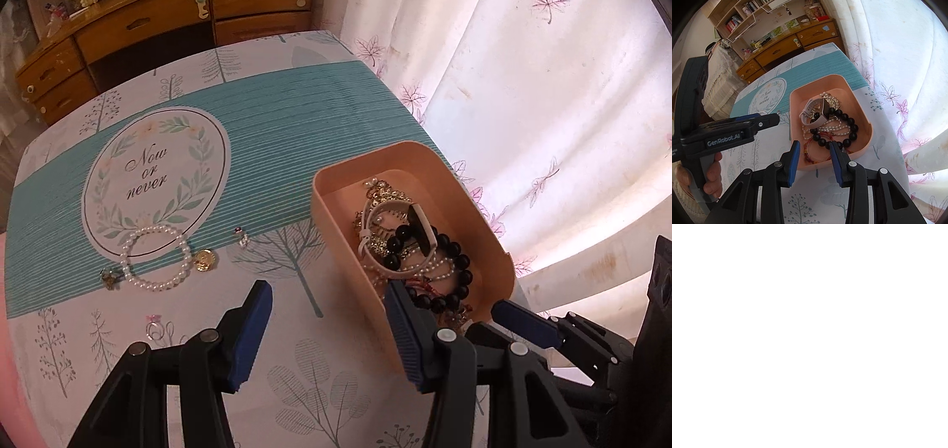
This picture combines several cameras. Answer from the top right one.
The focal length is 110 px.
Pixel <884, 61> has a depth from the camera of 0.229 metres.
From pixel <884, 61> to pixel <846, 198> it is 0.355 metres.
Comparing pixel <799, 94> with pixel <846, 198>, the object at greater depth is pixel <799, 94>.
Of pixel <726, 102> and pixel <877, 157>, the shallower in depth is pixel <877, 157>.
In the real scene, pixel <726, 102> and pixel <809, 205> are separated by 1.752 metres, point to point.
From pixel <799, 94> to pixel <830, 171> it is 0.187 metres.
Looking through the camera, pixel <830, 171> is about 0.172 metres away.
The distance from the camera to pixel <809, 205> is 0.149 metres.
